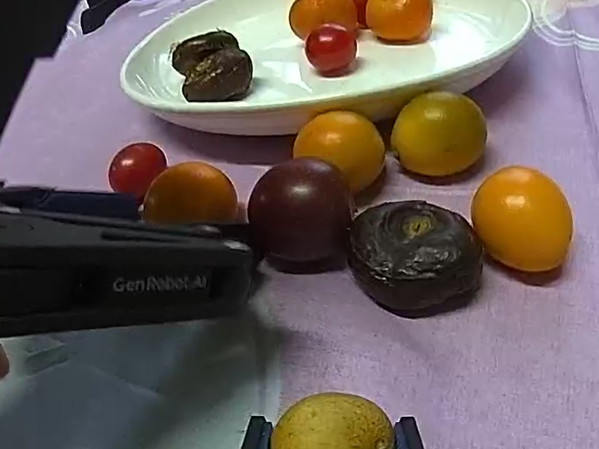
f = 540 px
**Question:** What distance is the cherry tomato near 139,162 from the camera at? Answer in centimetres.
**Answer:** It's roughly 24.2cm from the lens.

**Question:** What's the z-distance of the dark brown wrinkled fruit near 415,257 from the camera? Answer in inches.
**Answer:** The depth is 6.7in.

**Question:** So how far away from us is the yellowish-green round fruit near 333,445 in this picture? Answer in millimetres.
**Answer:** Looks like 105mm.

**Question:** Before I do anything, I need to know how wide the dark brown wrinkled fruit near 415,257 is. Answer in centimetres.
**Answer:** The dark brown wrinkled fruit near 415,257: about 4.4cm.

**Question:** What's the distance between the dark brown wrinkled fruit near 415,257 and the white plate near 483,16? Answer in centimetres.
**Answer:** Around 23.8cm, point to point.

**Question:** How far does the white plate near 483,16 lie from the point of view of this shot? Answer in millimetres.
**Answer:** 315mm or so.

